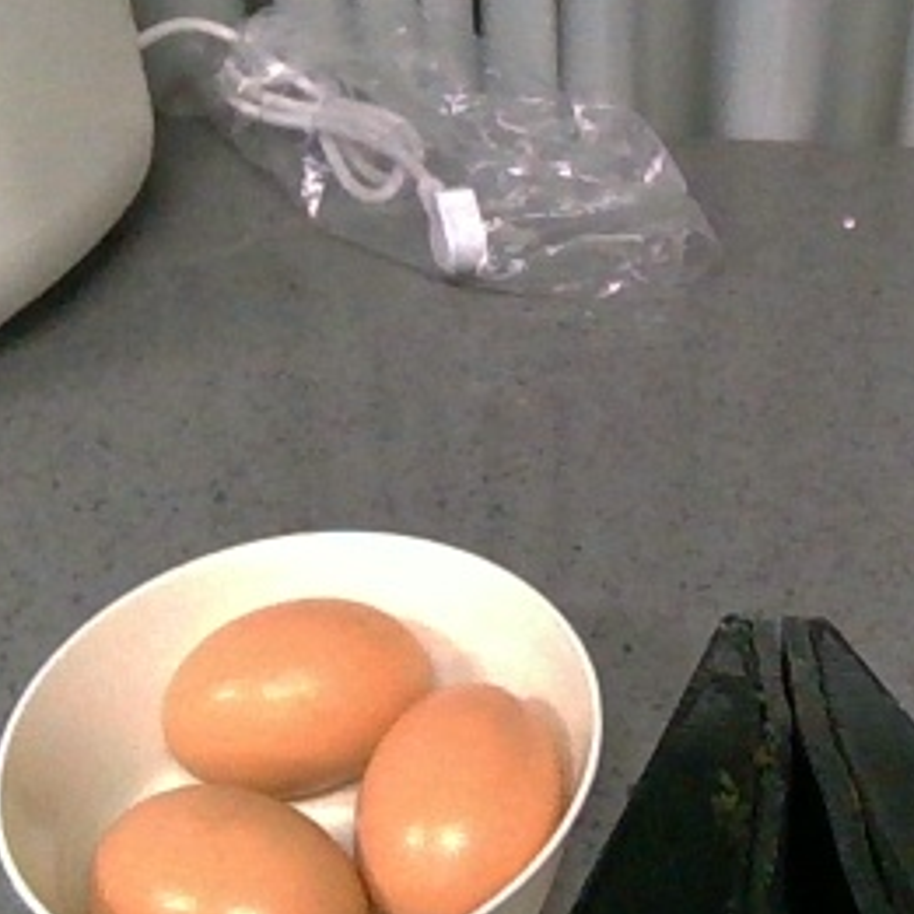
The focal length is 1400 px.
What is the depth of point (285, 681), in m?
0.297
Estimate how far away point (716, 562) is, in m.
0.397
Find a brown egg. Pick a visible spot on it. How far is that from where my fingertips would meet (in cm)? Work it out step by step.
Where the fingertips would meet: at (738, 659), depth: about 10.0 cm
Brown egg: at (460, 803), depth: about 26.7 cm
Ahead = object depth - fingertip depth = 26.7 - 10.0 = 16.7 cm
Right of the fingertips: about -4.0 cm
Down from the fingertips: about 6.5 cm
Total distance = sqrt(ahead^2 + right^2 + down^2) = sqrt(16.7^2 + (-4.0)^2 + 6.5^2) = 18.4 cm
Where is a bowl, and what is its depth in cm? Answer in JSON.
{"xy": [85, 751], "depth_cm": 29.0}
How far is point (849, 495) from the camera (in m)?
0.426
